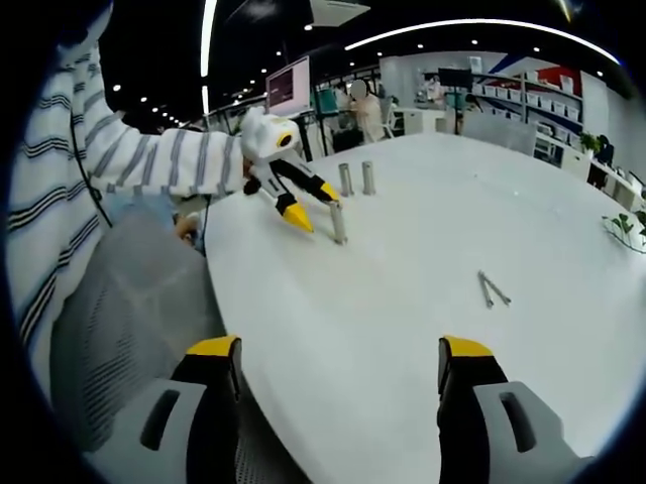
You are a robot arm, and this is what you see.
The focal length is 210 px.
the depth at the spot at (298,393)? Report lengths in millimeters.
Approximately 145 millimeters.
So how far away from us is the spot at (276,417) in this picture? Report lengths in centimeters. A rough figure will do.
13 centimeters, roughly.
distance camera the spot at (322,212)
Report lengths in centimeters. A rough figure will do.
Maybe 38 centimeters.
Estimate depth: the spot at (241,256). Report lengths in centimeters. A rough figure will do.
About 31 centimeters.
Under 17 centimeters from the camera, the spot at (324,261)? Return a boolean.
false
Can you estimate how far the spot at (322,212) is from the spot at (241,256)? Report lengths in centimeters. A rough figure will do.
Roughly 16 centimeters in a straight line.
